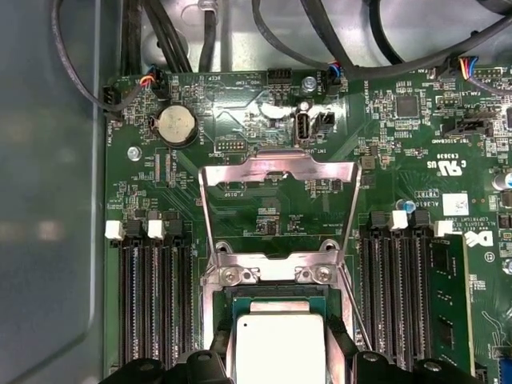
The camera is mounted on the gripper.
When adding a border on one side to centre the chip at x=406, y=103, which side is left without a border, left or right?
left

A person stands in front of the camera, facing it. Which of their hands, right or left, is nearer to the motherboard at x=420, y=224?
left

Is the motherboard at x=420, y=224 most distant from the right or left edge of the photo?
left

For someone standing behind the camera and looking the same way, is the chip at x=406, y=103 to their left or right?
right

